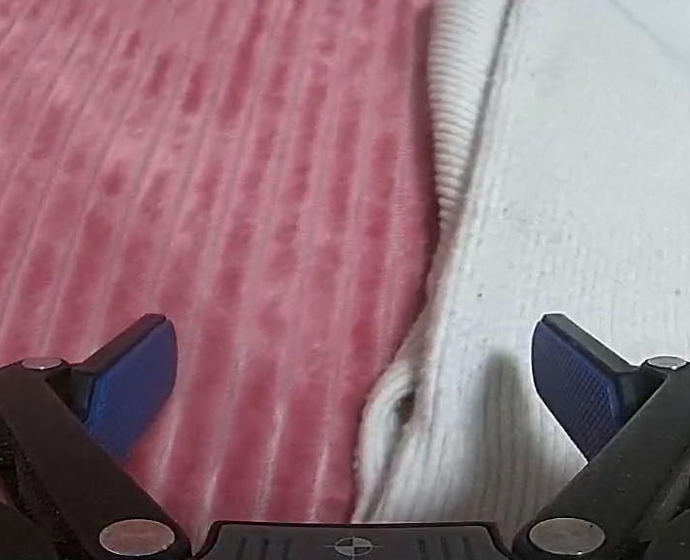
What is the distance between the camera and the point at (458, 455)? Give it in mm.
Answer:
159mm
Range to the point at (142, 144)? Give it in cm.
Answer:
21.5cm
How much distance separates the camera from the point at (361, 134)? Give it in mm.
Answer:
236mm
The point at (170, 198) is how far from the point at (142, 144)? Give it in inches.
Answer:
0.8in
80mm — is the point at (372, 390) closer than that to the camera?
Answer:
No
